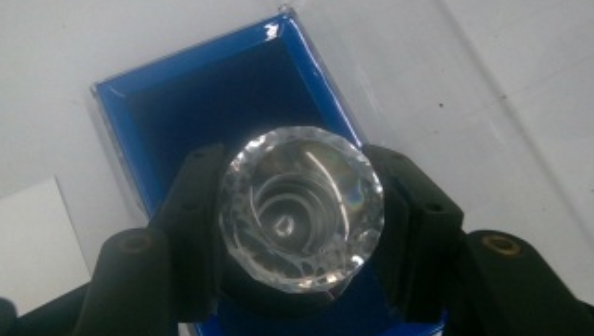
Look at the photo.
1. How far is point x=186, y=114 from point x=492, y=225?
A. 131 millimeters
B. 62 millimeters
A
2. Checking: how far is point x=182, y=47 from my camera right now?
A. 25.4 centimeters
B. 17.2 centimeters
B
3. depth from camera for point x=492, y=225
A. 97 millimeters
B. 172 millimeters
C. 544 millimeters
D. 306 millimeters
B
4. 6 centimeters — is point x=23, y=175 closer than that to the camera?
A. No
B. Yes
A
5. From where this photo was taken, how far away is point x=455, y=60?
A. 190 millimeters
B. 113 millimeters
A
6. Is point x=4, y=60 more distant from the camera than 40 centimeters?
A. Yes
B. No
B
